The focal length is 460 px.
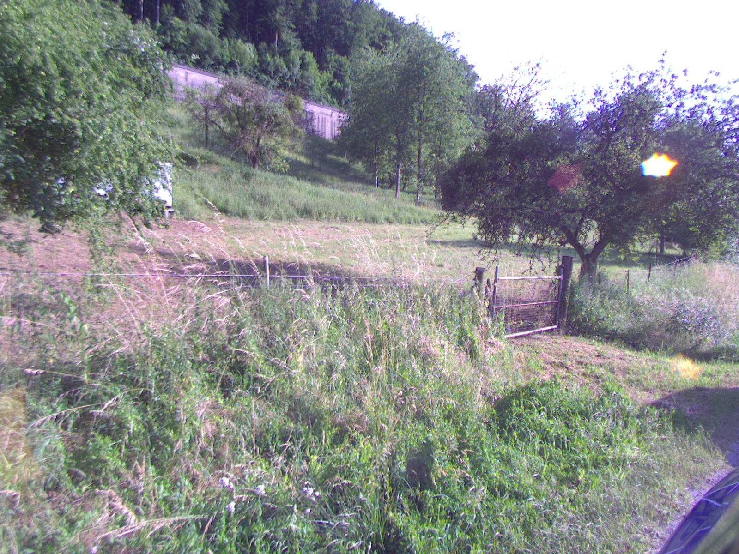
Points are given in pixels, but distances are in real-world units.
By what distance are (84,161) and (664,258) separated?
29.9m

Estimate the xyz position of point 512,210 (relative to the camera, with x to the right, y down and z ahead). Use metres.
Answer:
(3.86, -1.74, 12.64)

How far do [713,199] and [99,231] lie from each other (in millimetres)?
14294

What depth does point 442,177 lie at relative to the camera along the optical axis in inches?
604

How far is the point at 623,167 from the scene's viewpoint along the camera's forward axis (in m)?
12.7

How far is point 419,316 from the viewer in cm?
647

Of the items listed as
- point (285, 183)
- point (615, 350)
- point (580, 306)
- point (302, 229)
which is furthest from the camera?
point (285, 183)

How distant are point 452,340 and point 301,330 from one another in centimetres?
249

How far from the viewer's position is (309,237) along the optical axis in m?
23.1

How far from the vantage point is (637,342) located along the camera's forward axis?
9897mm

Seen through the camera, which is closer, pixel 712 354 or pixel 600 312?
pixel 712 354

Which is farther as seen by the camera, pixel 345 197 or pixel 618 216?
pixel 345 197

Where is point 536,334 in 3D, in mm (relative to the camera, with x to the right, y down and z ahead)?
(3375, 1128, 9472)

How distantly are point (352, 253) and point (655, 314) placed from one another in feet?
38.1

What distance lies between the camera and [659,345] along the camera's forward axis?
9602 millimetres

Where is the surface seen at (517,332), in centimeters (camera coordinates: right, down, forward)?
(284, 103, 896)

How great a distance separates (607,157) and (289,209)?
2026 cm

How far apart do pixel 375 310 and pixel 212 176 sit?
2692cm

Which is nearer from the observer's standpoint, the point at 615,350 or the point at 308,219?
the point at 615,350

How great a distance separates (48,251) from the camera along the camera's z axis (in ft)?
33.9

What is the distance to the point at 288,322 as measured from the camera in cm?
504

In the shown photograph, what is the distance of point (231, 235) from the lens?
781 inches

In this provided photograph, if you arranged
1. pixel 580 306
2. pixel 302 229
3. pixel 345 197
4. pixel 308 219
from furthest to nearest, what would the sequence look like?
pixel 345 197 > pixel 308 219 > pixel 302 229 > pixel 580 306
